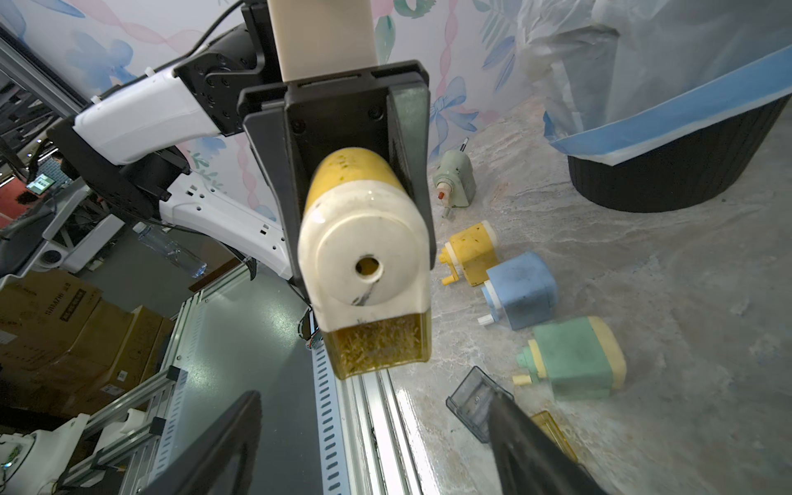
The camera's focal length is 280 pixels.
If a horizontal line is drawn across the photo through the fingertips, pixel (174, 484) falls below it.
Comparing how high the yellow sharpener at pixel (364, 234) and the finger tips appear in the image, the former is higher.
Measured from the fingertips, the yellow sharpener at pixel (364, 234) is 2.2 in away.
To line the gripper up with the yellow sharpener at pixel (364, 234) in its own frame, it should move 0.2 in left and 2.1 in up.
